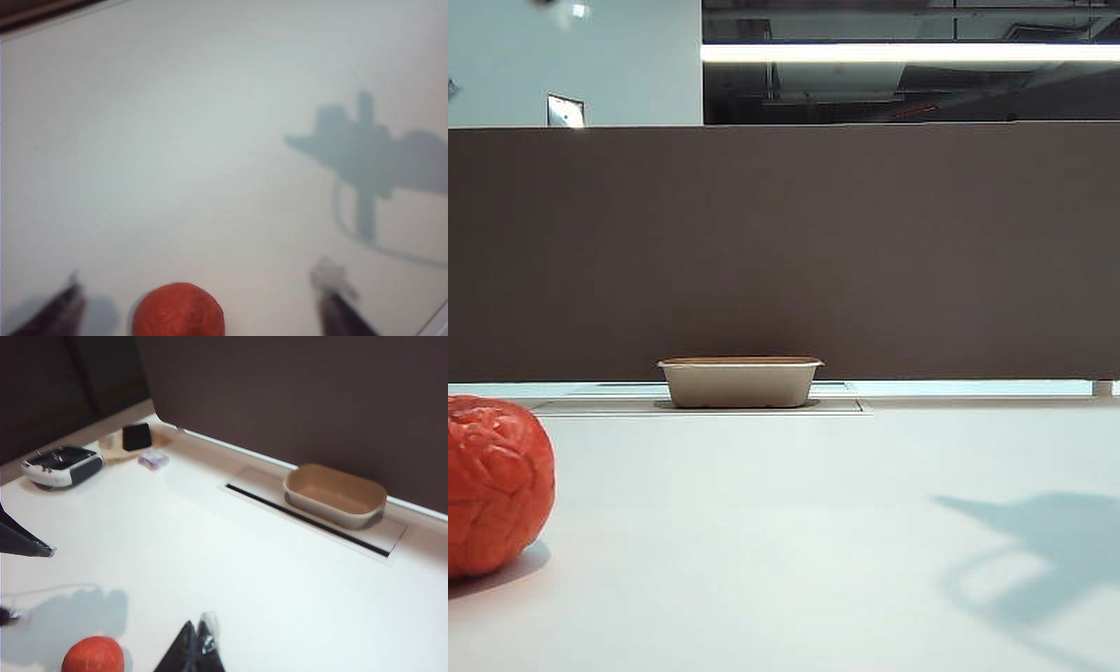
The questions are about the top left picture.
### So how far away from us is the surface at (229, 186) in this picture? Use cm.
35.5 centimeters

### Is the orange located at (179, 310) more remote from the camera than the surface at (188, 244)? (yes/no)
no

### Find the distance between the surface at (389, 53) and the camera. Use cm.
49.2 centimeters

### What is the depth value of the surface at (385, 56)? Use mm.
487 millimeters

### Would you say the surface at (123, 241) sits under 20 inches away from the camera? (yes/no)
yes

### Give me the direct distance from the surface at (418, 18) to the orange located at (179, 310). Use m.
0.593 meters

